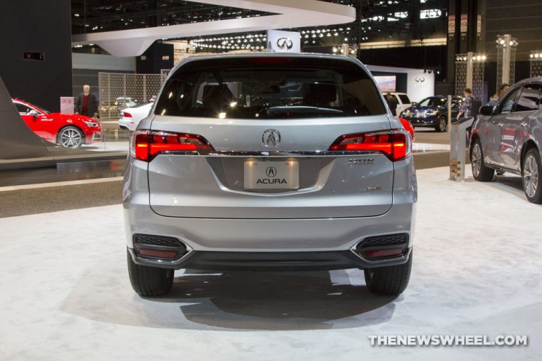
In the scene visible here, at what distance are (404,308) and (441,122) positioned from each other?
2604 centimetres

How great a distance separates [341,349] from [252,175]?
1061mm

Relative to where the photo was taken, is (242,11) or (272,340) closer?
(272,340)

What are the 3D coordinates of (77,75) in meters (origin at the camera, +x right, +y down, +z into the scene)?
(-12.90, -6.98, 46.25)

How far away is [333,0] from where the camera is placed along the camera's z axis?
4841 cm

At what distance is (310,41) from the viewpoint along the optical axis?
69.6 m

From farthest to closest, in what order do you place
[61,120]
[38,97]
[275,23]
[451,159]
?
[275,23] → [38,97] → [61,120] → [451,159]

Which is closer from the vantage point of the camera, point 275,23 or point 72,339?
point 72,339

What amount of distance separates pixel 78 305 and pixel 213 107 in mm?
1620

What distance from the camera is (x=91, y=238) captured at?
22.3ft

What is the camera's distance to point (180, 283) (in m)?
5.09

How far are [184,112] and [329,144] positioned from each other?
874 mm

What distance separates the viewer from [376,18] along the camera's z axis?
6203cm

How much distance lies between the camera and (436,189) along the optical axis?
1054 centimetres

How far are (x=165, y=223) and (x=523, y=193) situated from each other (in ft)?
25.1

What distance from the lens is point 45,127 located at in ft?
57.3

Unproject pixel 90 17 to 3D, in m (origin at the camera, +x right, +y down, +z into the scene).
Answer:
(-14.31, -12.98, 55.19)

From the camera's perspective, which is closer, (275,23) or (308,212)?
(308,212)

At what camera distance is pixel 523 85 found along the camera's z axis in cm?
995

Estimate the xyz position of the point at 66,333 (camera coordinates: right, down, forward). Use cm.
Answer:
(-117, 88, 397)

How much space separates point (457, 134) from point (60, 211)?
6377mm

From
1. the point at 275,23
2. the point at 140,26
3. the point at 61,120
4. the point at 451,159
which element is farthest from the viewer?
the point at 140,26

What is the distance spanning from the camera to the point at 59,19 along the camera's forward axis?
20.7m
